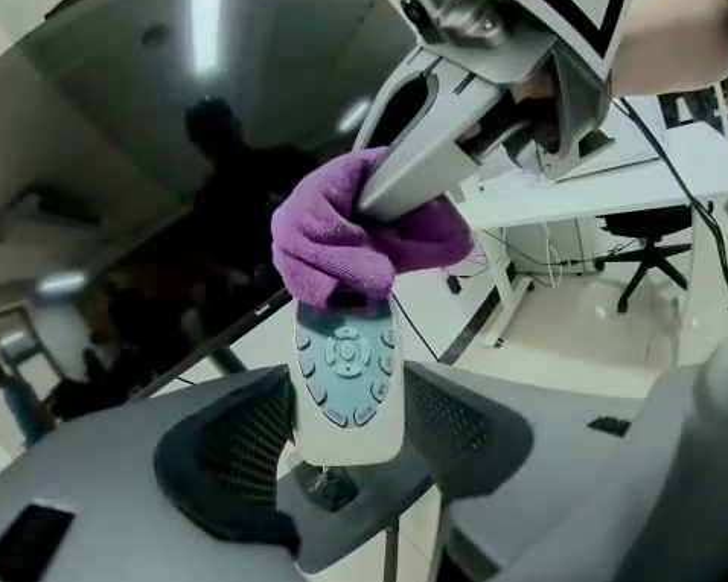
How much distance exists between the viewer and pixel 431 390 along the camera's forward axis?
3.87 inches

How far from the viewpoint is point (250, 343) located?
0.783 metres

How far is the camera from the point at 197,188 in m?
0.237

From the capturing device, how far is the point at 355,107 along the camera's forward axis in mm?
312

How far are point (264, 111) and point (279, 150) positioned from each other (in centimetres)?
6.7

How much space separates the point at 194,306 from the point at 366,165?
0.955ft

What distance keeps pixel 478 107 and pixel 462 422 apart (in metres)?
0.115

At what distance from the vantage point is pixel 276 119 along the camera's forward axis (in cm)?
26.4

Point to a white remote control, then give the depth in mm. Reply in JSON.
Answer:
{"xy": [348, 387], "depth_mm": 108}

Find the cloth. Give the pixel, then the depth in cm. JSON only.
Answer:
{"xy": [360, 244], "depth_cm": 9.7}

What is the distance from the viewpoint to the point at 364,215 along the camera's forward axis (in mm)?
101

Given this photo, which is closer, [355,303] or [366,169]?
[366,169]

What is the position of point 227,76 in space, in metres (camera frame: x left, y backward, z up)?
(0.203, -0.216, 0.309)

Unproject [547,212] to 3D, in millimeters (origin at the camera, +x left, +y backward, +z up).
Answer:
(-600, -607, 231)

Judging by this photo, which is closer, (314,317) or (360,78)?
(314,317)

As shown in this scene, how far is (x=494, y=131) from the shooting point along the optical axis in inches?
2.85

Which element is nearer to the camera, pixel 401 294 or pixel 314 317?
pixel 314 317

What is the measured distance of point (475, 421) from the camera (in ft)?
0.238

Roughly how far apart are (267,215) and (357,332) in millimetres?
245
